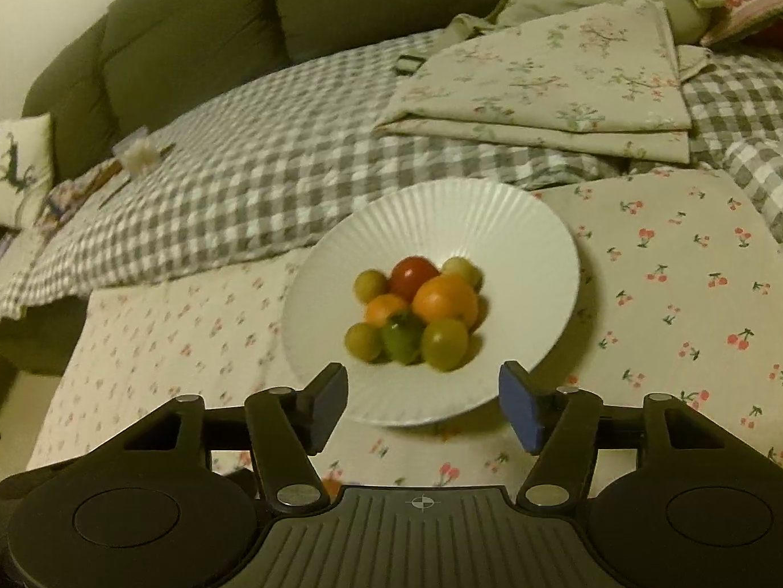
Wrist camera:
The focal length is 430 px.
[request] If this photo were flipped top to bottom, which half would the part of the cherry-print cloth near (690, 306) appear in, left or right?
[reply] right
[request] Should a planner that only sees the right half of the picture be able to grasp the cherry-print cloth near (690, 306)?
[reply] yes
